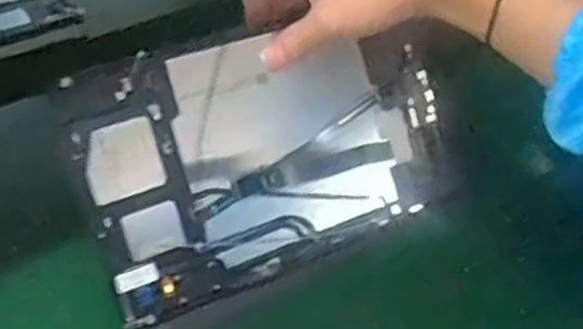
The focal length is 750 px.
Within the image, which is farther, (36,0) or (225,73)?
(36,0)

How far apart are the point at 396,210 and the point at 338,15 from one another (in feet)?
0.489

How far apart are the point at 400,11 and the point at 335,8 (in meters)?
0.038

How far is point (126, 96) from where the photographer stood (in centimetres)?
43.5

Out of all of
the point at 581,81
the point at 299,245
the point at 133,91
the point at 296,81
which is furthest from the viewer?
the point at 296,81

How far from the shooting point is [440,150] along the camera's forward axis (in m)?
0.525

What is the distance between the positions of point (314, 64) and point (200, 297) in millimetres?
245

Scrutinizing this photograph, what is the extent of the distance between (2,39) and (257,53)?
313 millimetres

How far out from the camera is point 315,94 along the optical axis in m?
0.637

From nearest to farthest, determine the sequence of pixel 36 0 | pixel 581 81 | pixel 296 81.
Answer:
pixel 581 81
pixel 296 81
pixel 36 0

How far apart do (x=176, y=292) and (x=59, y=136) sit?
0.113 meters

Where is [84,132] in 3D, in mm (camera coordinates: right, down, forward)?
(-116, -18, 427)

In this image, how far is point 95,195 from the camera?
0.432m

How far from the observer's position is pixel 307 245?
48.5cm

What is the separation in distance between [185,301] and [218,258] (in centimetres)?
3.2

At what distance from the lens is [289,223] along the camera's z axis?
0.486 metres

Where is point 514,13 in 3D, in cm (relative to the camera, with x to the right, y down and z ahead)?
(11.3, -7.7, 37.3)

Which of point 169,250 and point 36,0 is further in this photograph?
point 36,0

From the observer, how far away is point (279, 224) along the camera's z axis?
0.478 metres

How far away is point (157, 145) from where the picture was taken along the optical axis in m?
0.444

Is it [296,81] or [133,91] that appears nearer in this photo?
[133,91]

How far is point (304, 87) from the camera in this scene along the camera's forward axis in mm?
636

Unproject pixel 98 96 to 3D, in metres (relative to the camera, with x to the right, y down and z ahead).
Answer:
(-0.109, -0.039, 0.429)
